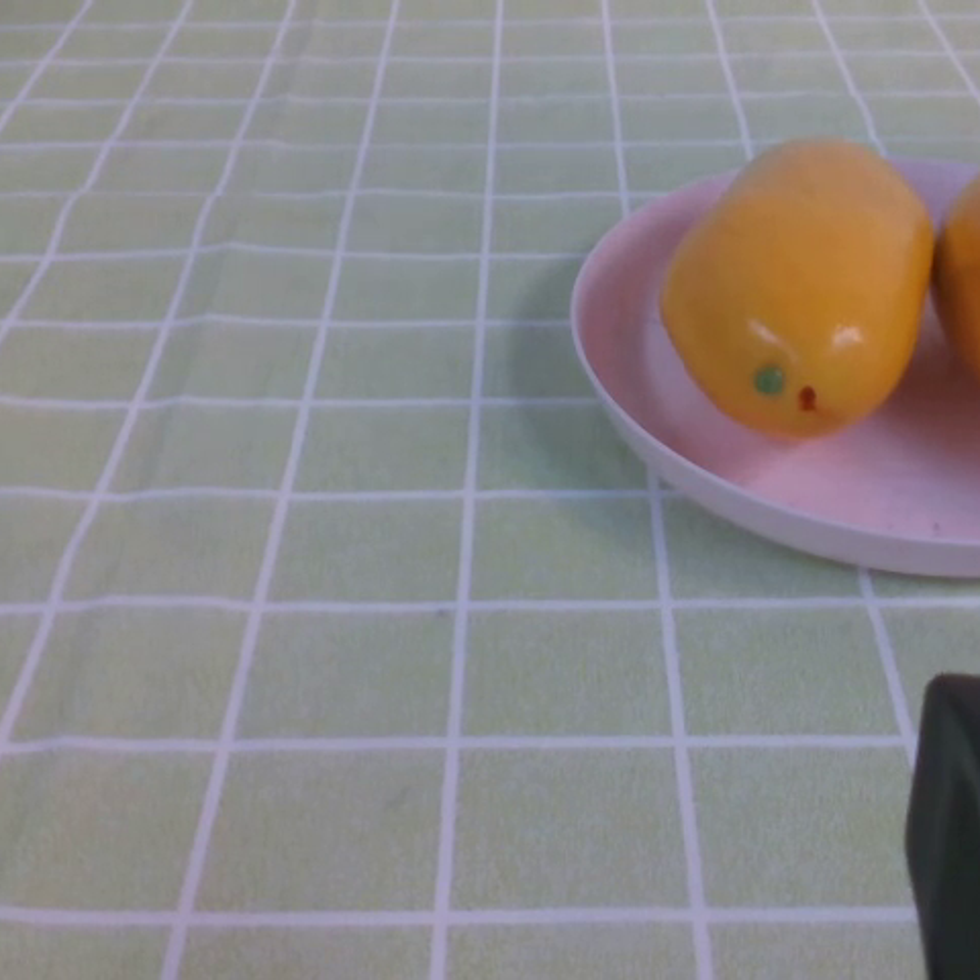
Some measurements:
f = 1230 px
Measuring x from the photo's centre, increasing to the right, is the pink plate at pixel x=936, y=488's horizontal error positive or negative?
Positive
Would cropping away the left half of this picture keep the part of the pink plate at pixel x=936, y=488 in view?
Yes
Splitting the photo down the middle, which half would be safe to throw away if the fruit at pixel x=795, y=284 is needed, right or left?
Left
